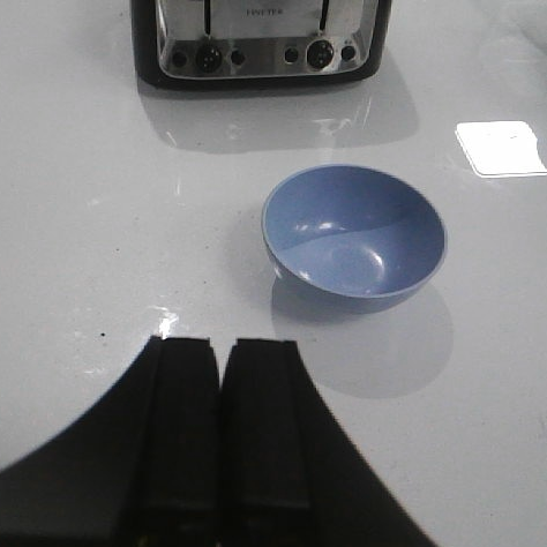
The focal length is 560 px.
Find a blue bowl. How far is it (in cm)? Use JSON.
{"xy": [354, 239], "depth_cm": 47.2}
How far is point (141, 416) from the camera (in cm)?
8.6
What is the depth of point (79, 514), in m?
0.062
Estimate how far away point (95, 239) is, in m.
0.479
